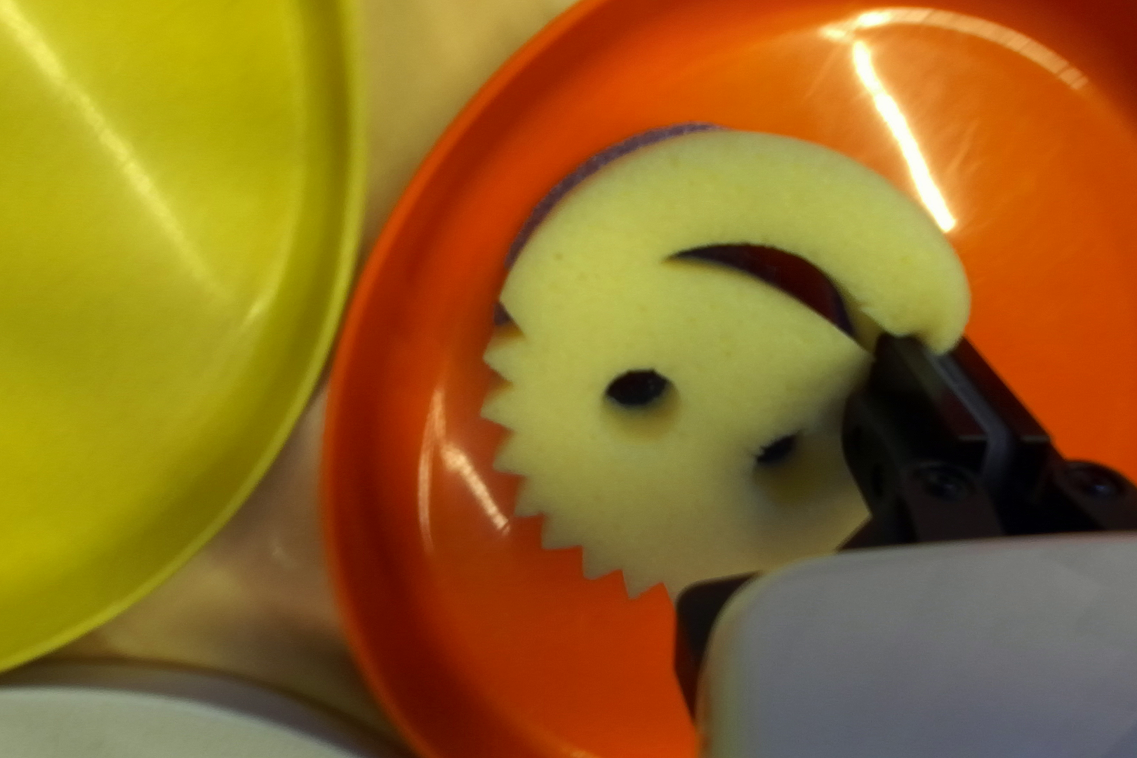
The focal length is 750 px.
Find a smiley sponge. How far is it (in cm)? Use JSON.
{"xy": [705, 310], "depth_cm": 14.4}
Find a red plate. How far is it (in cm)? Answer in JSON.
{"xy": [1069, 281], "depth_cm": 19.9}
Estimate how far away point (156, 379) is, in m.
0.170
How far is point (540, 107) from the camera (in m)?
0.163
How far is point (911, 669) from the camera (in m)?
0.067
